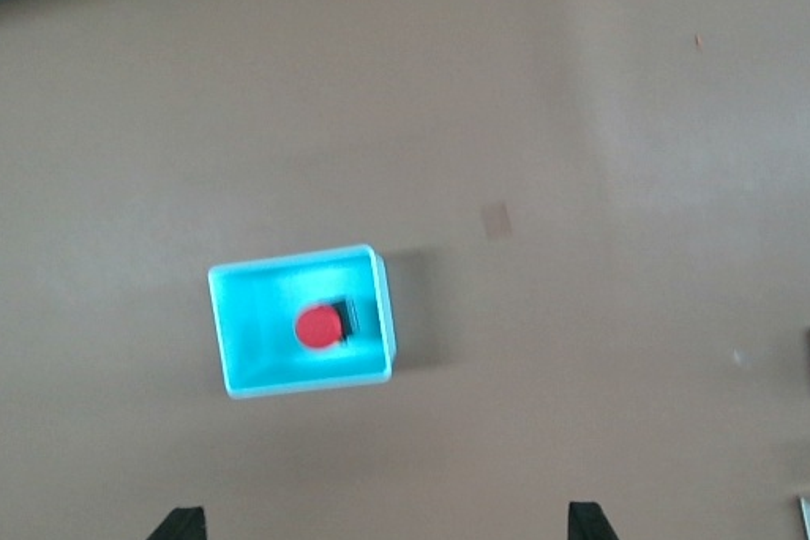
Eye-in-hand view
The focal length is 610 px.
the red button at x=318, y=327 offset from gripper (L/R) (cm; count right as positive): -8
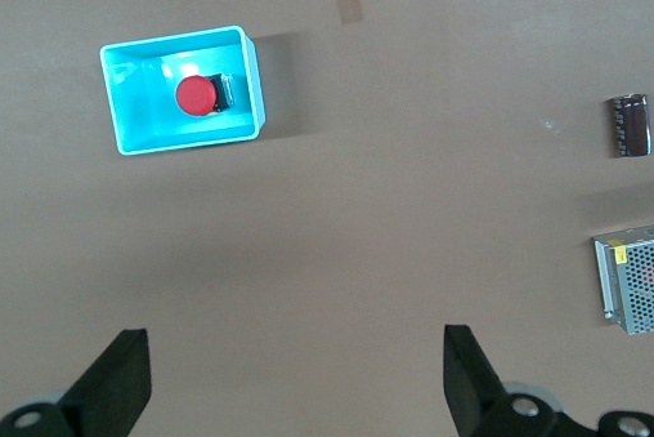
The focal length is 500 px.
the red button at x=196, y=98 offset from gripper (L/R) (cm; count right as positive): -12
